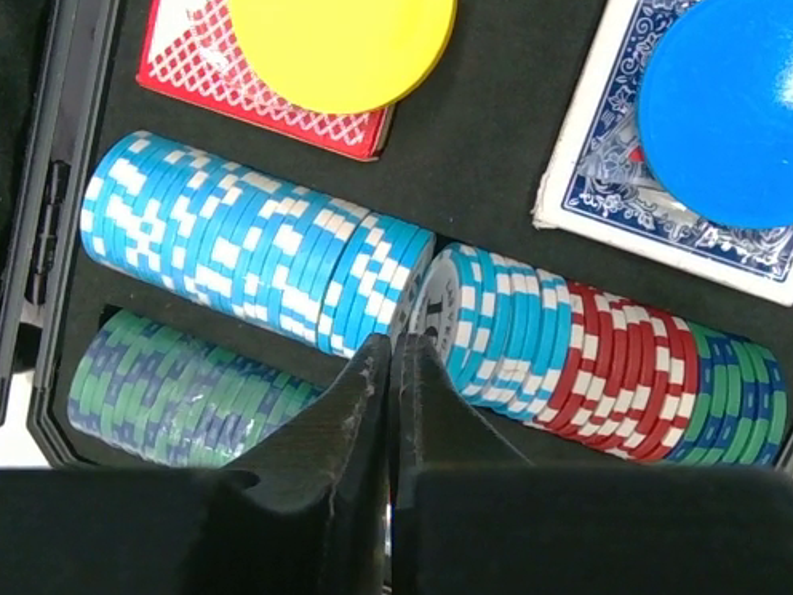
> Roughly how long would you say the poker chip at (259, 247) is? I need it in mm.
About 87 mm
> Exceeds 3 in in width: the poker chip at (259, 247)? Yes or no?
No
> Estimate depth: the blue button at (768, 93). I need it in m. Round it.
About 0.14 m
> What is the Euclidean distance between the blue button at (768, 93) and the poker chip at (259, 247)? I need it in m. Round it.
About 0.12 m
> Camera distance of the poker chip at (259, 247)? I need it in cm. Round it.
About 17 cm
